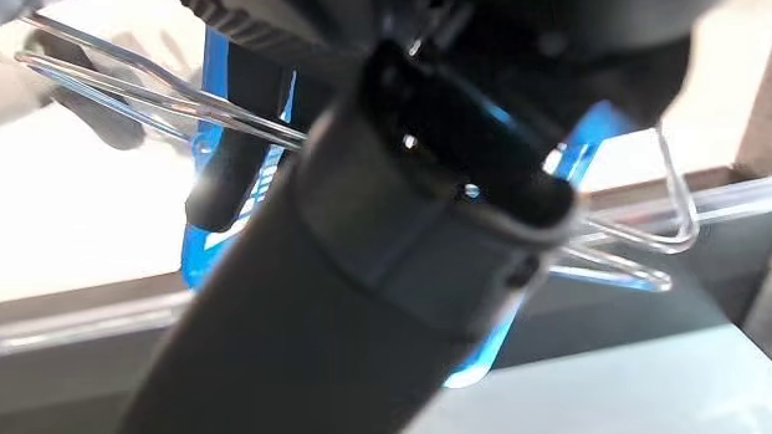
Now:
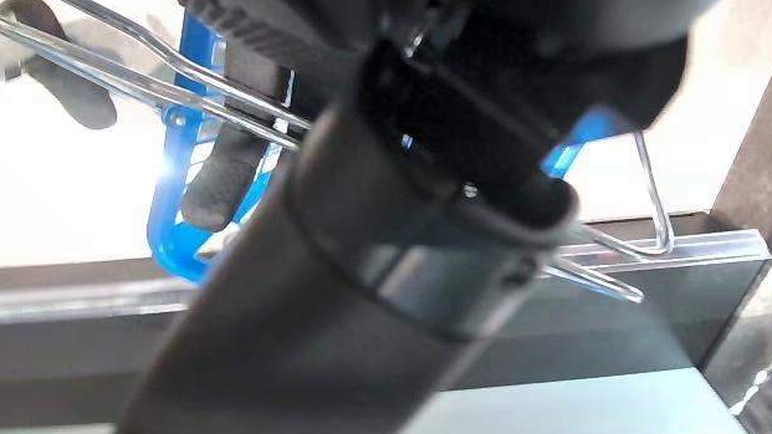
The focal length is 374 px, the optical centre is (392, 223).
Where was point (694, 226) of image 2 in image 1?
[718, 181]
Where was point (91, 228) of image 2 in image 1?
[129, 246]
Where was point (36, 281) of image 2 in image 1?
[82, 303]
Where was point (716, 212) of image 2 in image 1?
[739, 165]
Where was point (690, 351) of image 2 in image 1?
[727, 308]
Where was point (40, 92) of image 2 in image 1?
[71, 119]
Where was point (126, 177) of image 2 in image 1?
[157, 193]
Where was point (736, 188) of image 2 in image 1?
[756, 138]
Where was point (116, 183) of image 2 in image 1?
[148, 200]
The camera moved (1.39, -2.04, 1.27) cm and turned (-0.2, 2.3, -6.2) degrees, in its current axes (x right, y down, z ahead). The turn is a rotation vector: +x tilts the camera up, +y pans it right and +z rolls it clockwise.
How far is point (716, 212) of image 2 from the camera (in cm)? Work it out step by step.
In image 1: (739, 165)
Lens distortion: small
With the camera's turn undone = (739, 165) rotated by (0.2, -2.3, 6.2) degrees = (716, 201)
Parallax in y = 201 - 212 = -11 px
Pixels from centre = 201 - 223 = -22 px
Depth = (focal length * move down - pixels from centre * move ahead) / parallax = (374 * (-2.04) - (-22) * 1.27) / (-11) = (-762.96 - (-27.94)) / (-11) = -735.02 / (-11) = 66.8 cm
